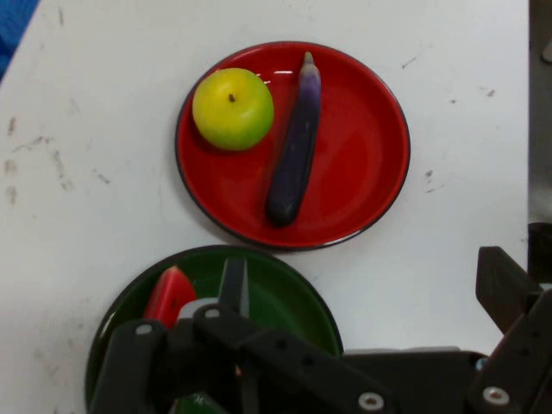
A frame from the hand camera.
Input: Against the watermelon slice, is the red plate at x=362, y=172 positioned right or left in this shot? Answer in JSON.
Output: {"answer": "right"}
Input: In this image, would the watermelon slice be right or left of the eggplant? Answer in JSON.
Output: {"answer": "left"}
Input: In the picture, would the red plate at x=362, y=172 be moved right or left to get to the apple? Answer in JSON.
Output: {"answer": "left"}
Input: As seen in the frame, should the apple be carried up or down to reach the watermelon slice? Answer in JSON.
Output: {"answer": "down"}
